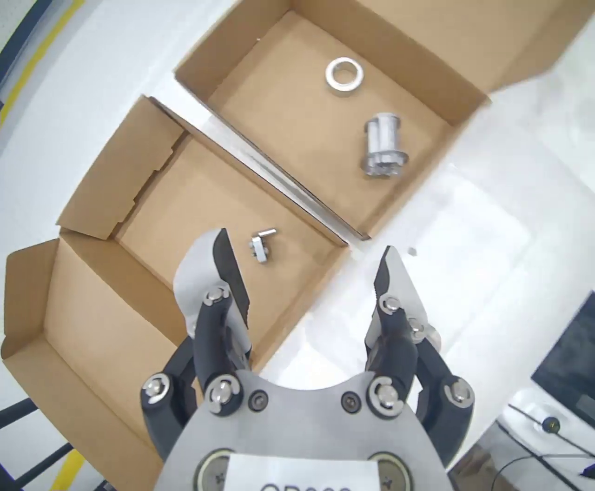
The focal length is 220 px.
Q: Measured from the camera, is the flanged cylinder @ (x=383, y=143) farther than point (x=344, y=123)? Write 1 for yes and 0 for no.
A: 0
Q: Measured from the camera, is point (x=487, y=373) farther than point (x=151, y=37)? Write 1 for yes and 0 for no.
A: 0
Q: Measured from the camera, is point (x=475, y=76) farther than point (x=89, y=399)? Write 1 for yes and 0 for no.
A: 0
Q: The small bracket @ (x=261, y=244) is how far from the camera? Answer in a sentence.
A: It's roughly 11.7 inches from the lens.
Q: how about point (x=319, y=330), is it farther than 30 inches from the camera
Write 1 for yes and 0 for no.
A: 0
Q: How far apart, point to point, are point (x=475, y=76) and the flanged cylinder @ (x=383, y=143)? Tell me briefly.
A: approx 4.7 inches
Q: Find the depth of point (x=274, y=77). Tell me briefly.
A: Approximately 12.4 inches.
Q: Now find how far point (x=89, y=399) is from the small bracket @ (x=261, y=244). Tell me briefly.
A: ~14.4 inches
